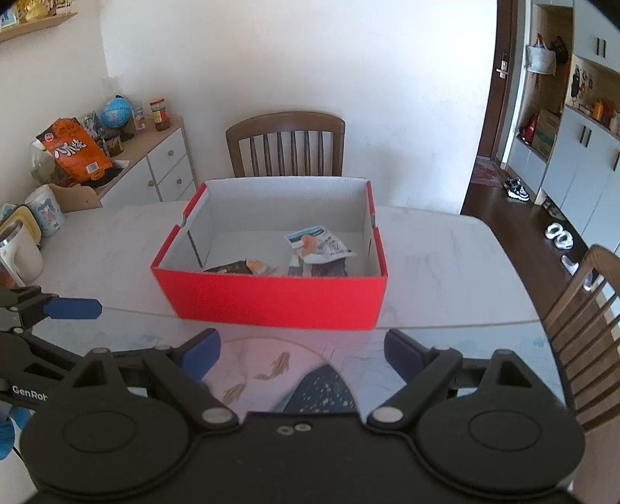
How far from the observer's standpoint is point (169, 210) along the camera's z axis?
59.4cm

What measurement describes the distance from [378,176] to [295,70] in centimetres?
57.3

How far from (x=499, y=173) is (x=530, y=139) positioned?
50.9 cm

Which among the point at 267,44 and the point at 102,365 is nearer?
the point at 102,365

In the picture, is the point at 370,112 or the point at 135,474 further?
the point at 370,112

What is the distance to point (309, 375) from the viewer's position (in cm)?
32.9

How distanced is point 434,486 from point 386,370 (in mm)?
316

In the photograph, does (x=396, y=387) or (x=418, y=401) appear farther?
(x=396, y=387)

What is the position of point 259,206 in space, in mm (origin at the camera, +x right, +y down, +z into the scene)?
(-78, -99, 483)

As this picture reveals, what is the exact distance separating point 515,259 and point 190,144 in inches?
77.65

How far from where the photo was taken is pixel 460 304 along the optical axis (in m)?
0.389

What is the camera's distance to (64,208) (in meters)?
0.641

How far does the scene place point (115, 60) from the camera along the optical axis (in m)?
0.814

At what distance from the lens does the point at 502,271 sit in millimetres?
426

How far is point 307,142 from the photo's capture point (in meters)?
1.072

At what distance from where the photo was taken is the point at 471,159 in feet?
3.487

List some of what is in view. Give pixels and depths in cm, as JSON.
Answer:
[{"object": "red box", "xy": [271, 302], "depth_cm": 33.3}]

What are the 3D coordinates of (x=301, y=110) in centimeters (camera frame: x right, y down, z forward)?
(-1.2, -60.3, 101.2)
